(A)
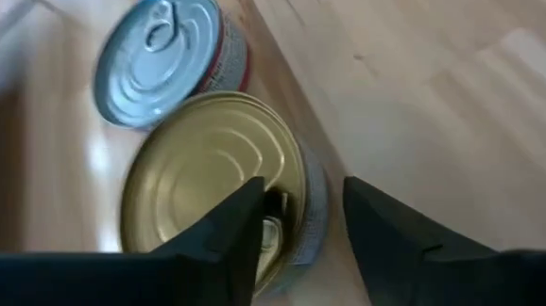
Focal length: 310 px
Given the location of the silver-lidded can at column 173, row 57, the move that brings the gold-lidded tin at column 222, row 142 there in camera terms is 3.1 cm left, 4.3 cm up and 3.3 cm forward.
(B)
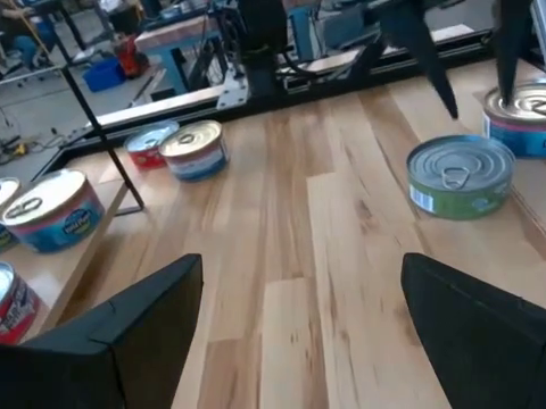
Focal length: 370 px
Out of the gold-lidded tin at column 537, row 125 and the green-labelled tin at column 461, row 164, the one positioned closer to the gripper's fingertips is the green-labelled tin.
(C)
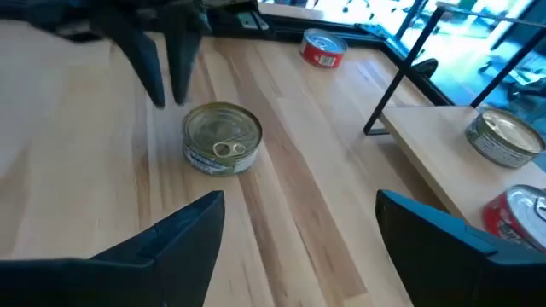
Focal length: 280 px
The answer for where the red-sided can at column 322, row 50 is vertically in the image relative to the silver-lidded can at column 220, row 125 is up.
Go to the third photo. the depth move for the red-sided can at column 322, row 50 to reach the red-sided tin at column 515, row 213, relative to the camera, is closer
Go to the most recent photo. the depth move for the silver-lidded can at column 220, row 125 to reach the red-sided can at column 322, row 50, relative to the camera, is farther
